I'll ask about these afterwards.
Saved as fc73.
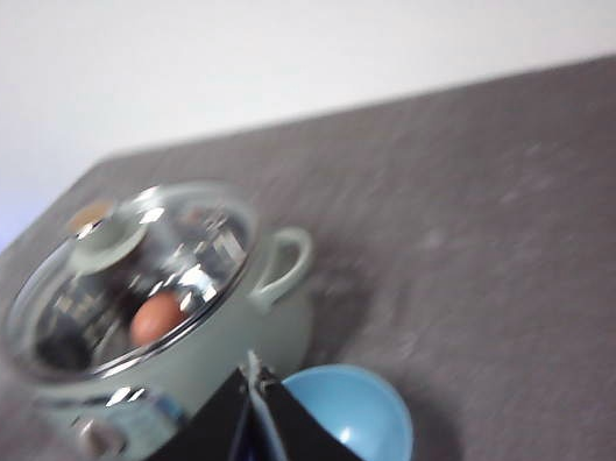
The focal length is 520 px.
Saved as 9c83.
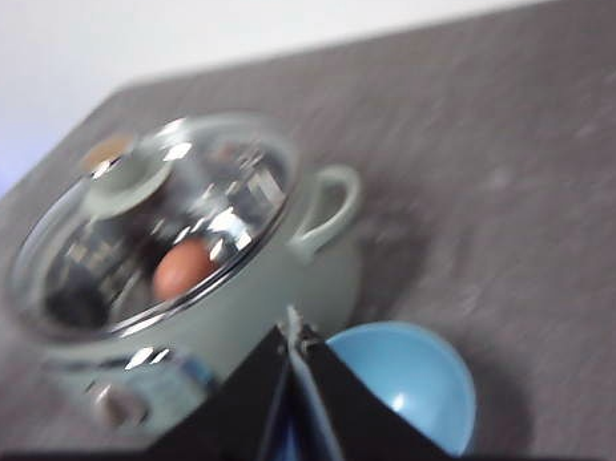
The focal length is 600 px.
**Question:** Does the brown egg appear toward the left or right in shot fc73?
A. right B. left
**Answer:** B.

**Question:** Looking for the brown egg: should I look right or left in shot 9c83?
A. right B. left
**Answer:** B.

